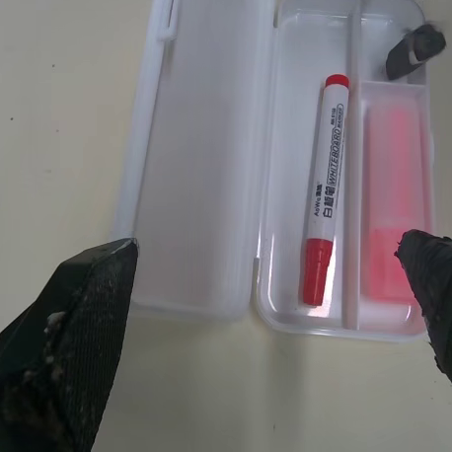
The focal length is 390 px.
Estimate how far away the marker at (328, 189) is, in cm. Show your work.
Actual size ≈ 1.4 cm
Edges: (311, 188), (338, 191)
Size in pixels = √((338 − 311)² + (191 − 188)²) = 27 px
Distance from the camera = focal length × actual size / size in pixels = 390 × 1.4 / 27 = 20.2 cm
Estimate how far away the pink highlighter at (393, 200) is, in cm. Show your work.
Actual size ≈ 2.9 cm
Edges: (368, 200), (422, 200)
Size in pixels = 422 − 368 = 54 px
Distance from the camera = focal length × actual size / size in pixels = 390 × 2.9 / 54 = 20.9 cm
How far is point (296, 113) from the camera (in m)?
0.24
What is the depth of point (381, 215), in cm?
19.6
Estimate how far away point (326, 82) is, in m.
0.23
